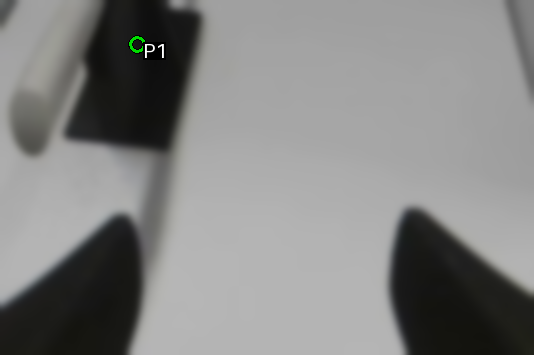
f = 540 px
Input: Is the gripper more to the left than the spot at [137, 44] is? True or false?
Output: false
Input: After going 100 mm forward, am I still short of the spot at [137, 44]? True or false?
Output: true
